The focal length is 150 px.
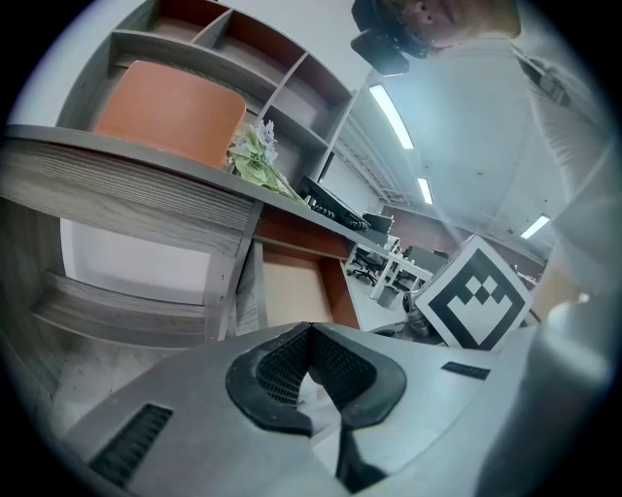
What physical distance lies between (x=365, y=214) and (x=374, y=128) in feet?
5.720

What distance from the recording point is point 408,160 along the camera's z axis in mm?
2504

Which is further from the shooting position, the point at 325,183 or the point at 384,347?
the point at 325,183

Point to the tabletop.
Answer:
(127, 149)

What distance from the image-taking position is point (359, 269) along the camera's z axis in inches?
143.08

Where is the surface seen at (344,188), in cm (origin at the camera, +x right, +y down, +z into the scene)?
(102.2, -189.2, 430.6)

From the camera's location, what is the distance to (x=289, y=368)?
0.252 ft

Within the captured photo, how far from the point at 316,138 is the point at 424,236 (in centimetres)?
545.8

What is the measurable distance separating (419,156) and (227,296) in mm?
3843

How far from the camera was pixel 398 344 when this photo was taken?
0.068 metres

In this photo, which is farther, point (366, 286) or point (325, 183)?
point (325, 183)

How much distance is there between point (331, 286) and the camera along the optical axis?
31.5 centimetres

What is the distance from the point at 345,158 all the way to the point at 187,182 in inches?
178.95

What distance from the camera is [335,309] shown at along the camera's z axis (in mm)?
295

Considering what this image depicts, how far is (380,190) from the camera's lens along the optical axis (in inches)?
182.05

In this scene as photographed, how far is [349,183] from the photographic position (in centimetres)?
433.0

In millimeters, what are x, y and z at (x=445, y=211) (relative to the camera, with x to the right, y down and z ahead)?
(4447, -1275, 3782)
